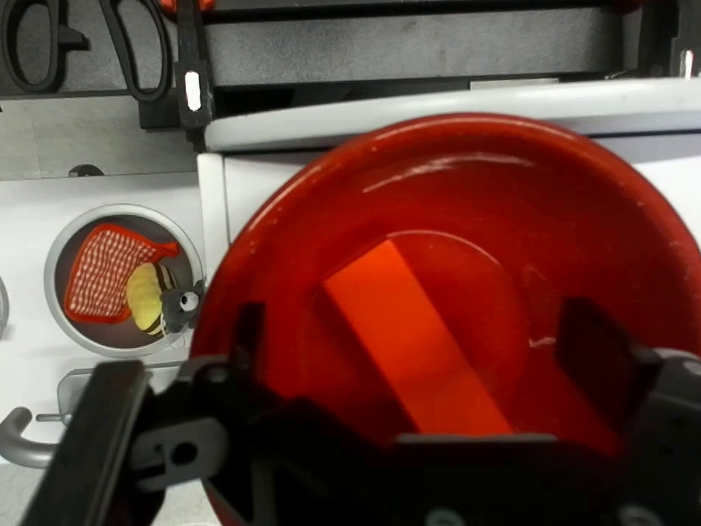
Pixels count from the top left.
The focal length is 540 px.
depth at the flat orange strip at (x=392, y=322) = 18.7 centimetres
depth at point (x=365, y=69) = 32.3 centimetres
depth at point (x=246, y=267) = 14.9 centimetres
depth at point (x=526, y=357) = 20.6 centimetres
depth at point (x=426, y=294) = 18.9 centimetres
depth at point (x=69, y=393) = 54.3 centimetres
